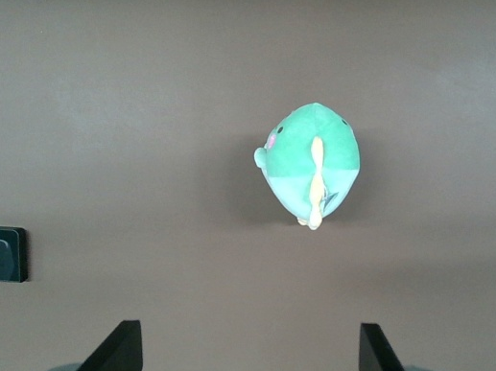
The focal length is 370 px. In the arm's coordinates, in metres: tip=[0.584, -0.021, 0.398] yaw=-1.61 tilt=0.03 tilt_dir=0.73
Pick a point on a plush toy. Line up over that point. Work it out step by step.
Plush toy: pixel (307, 161)
Spot straight below the gripper: (273, 211)
Error right in the picture ≈ 0.038 m
Error up in the picture ≈ 0.074 m
Picture right, in the arm's axes = (cos(yaw), sin(yaw)) = (cos(-1.61), sin(-1.61)) = (-0.039, -0.999)
Picture up, in the arm's axes = (-sin(yaw), cos(yaw)) = (0.999, -0.039)
Move = error right × picture right + error up × picture up = 0.038 × (-0.039, -0.999) + 0.074 × (0.999, -0.039) = (0.072, -0.041) m
Goal = tip + move = (0.584, -0.021) + (0.072, -0.041) = (0.656, -0.062) m
Distance to move = √(0.072² + (-0.041)²) = 0.083 m
Lined up already (within 0.02 m)? 0.083 ≥ 0.02, so no
